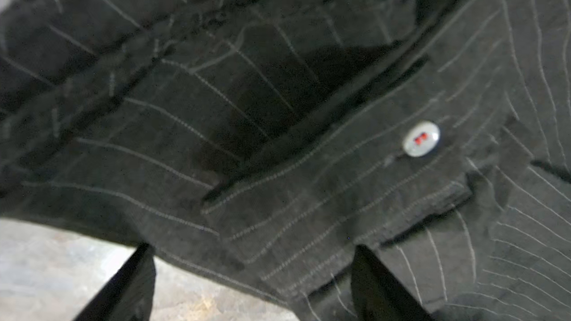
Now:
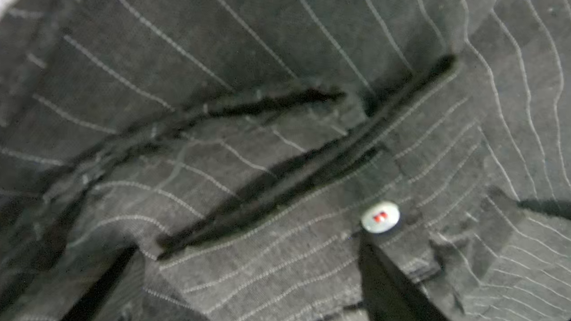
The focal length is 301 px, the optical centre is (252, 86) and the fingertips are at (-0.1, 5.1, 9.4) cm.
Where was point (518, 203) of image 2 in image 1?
[532, 161]
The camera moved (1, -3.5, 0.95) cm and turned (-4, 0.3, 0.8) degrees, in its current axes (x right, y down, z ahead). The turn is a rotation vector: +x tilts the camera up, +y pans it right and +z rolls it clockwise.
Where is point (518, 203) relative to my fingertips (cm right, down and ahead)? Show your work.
Same point in image 1: (532, 161)
Lens distortion: small
With the camera's turn undone = (532, 161) rotated by (4, -0.3, -0.8) degrees = (526, 135)
Shift in y = 135 − 203 = -68 px
Pixels from centre = 135 − 86 = 49 px
Depth = (focal length × move down − pixels from centre × move ahead) / shift = (301 × (-3.5) − 49 × 0.95) / (-68) = (-1053.5 − 46.55) / (-68) = -1100.05 / (-68) = 16.2 cm
Right of the camera ≈ 14.4 cm
Down from the camera ≈ 5.9 cm
From the fingertips = (right, down, depth) − fingertips = (14.4, 5.9, 16.2) − (-0.1, 5.1, 9.4) = (14.5, 0.8, 6.8) cm
If I closed now, would that point be between the fingertips? no
